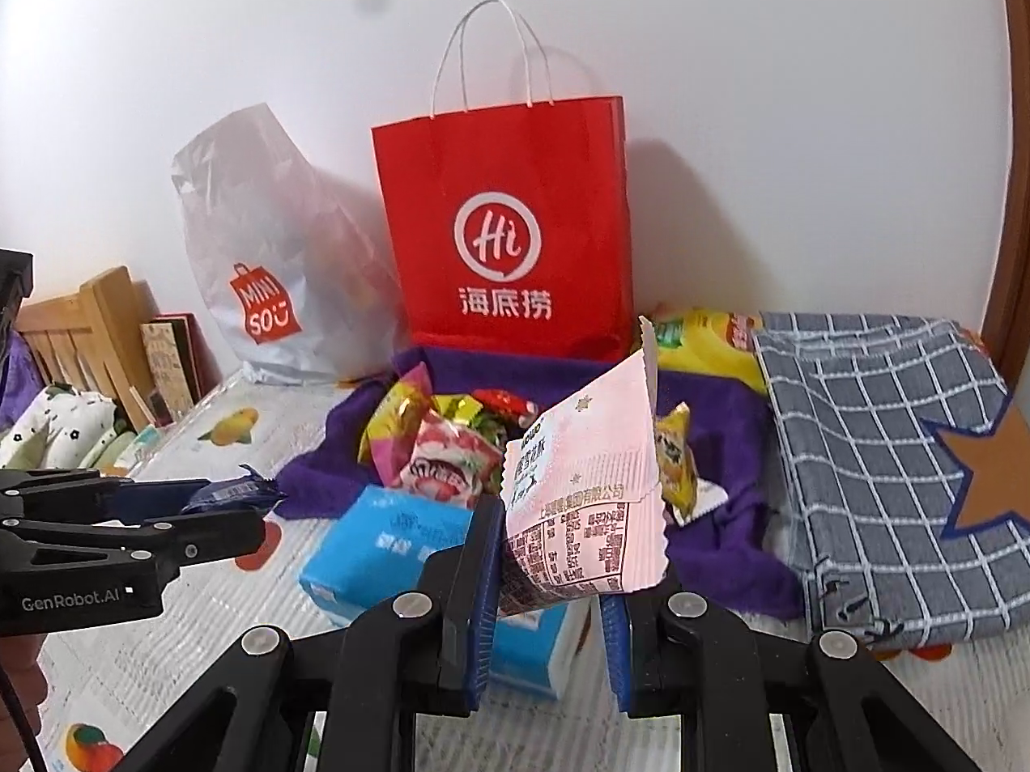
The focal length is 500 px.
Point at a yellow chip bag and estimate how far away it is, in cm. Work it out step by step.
Position in the image: (676, 462)
Endpoints: (671, 412), (682, 518)
Span in the image = sqrt((682 - 671)^2 + (518 - 412)^2) = 107 px
Real span: about 7.6 cm
Depth = focal length * real span / span in the image = 500 * 7.6 / 107 = 35.5 cm
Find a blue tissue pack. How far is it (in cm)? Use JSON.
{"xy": [375, 549], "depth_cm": 25.9}
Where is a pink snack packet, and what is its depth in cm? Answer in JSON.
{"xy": [581, 477], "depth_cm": 9.0}
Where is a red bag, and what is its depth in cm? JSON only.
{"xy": [505, 203], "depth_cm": 41.3}
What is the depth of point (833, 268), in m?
0.477
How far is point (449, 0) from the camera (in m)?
0.421
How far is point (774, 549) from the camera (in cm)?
30.8
